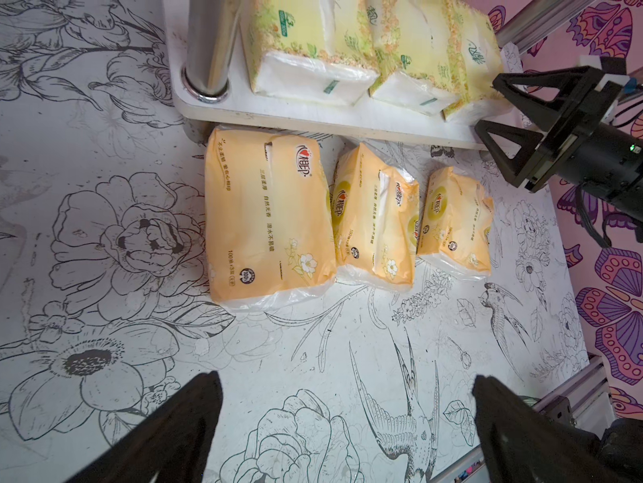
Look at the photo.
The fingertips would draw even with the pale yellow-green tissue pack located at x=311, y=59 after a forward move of 0.156 m.
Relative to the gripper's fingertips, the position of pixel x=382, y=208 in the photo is higher.
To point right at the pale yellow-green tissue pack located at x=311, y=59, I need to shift 0.026 m left and 0.106 m up.
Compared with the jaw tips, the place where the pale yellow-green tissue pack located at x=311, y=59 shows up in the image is higher.
